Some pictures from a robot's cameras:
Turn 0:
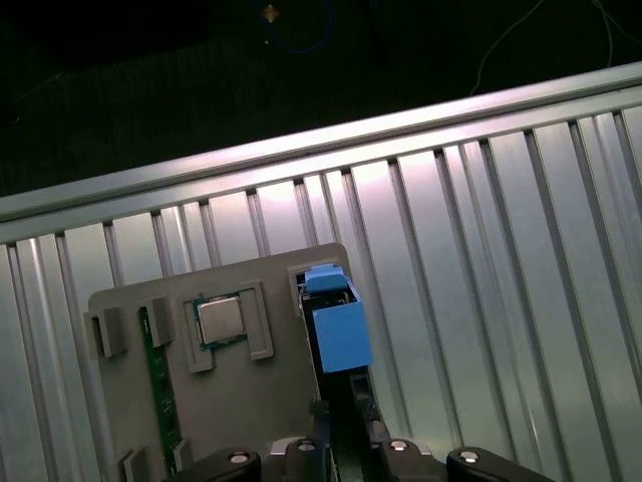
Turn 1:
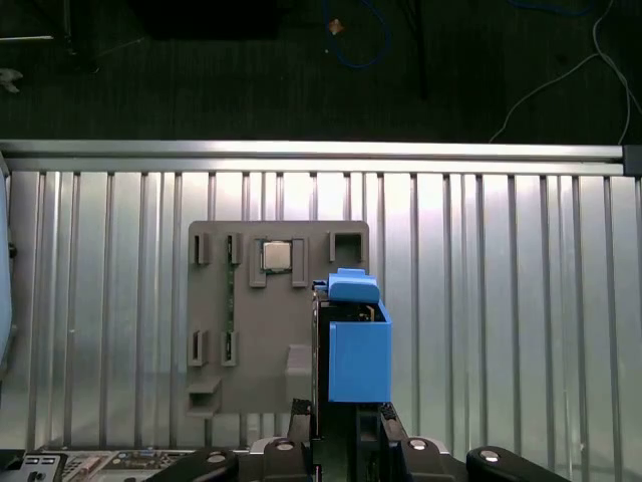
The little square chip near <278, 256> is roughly 1.2 inches across.
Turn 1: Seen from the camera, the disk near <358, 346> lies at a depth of 4.9 inches.
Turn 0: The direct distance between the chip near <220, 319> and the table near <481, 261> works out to 8.4 inches.
